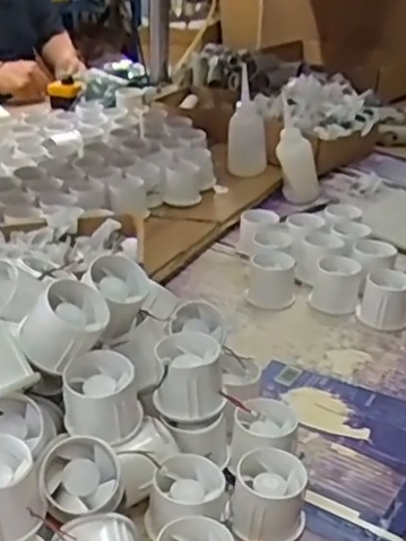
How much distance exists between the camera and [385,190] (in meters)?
1.14

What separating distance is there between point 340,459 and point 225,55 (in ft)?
3.69

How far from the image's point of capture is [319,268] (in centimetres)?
79.3

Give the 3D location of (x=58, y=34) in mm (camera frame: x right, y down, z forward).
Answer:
(-406, -651, 1979)

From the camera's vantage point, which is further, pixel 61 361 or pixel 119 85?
pixel 119 85

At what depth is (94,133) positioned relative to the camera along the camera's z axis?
1.21 meters

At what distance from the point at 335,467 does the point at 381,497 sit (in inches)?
1.72

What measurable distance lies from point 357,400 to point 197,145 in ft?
2.01

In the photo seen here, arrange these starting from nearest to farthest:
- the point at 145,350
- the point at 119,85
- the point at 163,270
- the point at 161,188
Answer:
the point at 145,350 → the point at 163,270 → the point at 161,188 → the point at 119,85

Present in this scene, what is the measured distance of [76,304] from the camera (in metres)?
0.51

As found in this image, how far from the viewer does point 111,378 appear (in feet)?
1.61

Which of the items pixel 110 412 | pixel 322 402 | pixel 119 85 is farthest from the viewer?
pixel 119 85

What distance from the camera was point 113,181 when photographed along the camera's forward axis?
1.03 metres

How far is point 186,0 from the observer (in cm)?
154.7

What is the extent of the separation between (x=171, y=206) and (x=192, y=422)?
1.822ft

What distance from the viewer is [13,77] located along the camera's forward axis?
65.22 inches

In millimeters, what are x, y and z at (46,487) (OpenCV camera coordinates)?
(-102, 142, 427)

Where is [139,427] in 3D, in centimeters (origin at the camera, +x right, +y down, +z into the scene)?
(-4.8, 11.9, 50.3)

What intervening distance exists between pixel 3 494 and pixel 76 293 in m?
0.17

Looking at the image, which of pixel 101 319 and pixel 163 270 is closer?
pixel 101 319

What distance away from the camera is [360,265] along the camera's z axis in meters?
0.80

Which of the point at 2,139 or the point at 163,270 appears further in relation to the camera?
the point at 2,139

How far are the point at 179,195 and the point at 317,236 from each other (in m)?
0.25
